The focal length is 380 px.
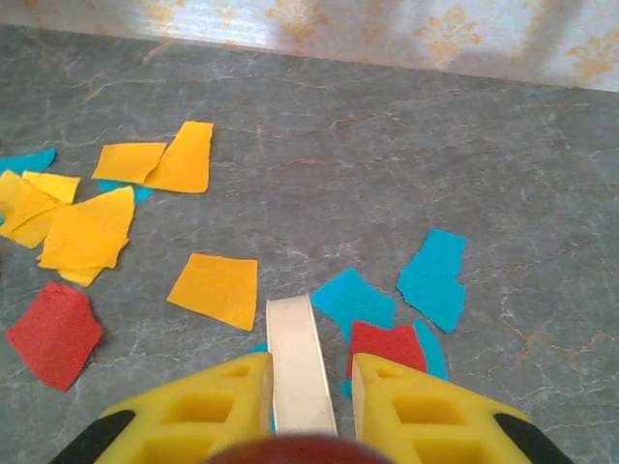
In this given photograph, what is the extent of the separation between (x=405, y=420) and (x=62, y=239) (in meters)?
0.29

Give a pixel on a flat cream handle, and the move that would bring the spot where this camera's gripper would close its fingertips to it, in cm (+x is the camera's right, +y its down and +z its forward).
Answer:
(295, 349), offset (-0.8, 1.6, 6.7)

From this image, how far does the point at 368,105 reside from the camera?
1.168ft

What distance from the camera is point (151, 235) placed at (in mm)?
286

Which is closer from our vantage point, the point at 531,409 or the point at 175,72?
the point at 531,409

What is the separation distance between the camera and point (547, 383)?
0.24 metres

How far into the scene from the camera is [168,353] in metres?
0.25

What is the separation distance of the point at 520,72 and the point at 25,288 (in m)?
0.47

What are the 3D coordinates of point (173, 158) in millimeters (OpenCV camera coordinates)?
(-118, -60, 319)

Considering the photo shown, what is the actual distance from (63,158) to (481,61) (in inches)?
15.55

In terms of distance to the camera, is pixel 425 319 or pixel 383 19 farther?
pixel 383 19

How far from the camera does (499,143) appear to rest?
0.34 metres

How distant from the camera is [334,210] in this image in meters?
0.30

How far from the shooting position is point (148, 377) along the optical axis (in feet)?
0.78

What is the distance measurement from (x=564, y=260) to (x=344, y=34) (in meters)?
0.28

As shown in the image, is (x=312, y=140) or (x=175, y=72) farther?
(x=175, y=72)

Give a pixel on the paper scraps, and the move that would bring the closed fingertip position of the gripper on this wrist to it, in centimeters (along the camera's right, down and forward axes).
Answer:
(218,290), offset (-6.7, 0.8, 17.3)

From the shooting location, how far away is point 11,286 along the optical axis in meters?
0.26

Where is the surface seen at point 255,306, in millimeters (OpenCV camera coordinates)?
(-40, 54, 262)
